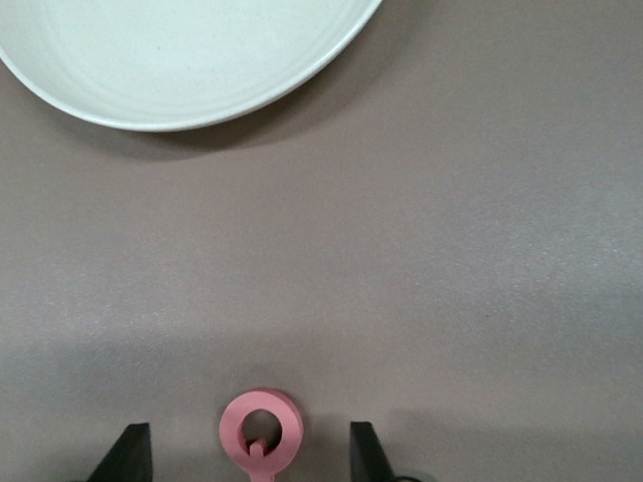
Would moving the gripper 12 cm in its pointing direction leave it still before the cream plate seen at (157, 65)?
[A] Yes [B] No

[B] No

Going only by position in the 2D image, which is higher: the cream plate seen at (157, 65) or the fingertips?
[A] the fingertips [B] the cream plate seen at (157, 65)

[B] the cream plate seen at (157, 65)

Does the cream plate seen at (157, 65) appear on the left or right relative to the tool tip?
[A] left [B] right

[A] left

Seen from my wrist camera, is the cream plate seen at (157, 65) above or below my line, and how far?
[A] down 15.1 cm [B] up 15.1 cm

[B] up 15.1 cm

